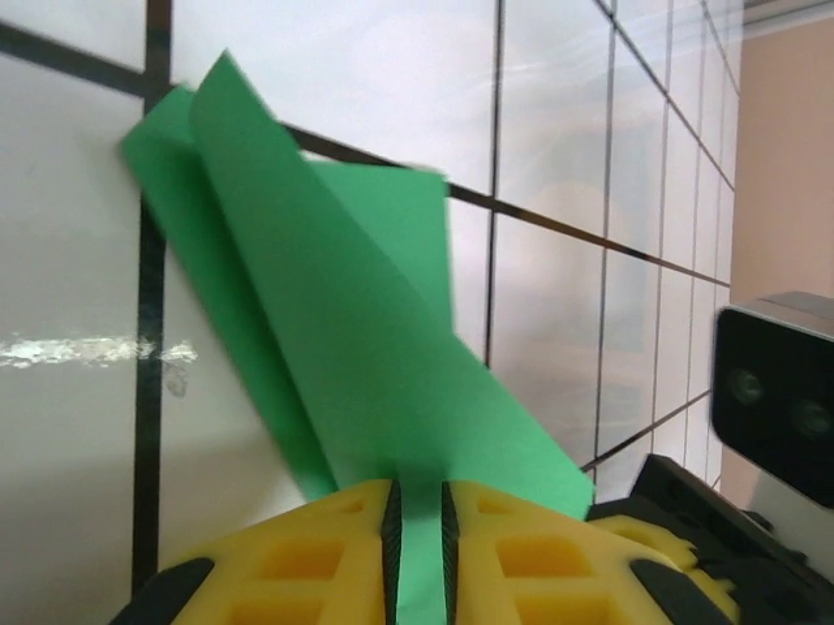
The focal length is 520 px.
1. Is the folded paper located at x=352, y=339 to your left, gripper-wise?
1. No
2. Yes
2
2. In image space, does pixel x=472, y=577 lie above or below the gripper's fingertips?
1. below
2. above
1
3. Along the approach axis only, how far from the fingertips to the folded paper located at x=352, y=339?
0.6 centimeters
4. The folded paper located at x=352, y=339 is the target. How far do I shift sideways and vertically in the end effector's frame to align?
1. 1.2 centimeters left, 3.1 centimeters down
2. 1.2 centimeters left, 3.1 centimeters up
2
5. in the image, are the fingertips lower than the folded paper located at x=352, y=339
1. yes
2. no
1
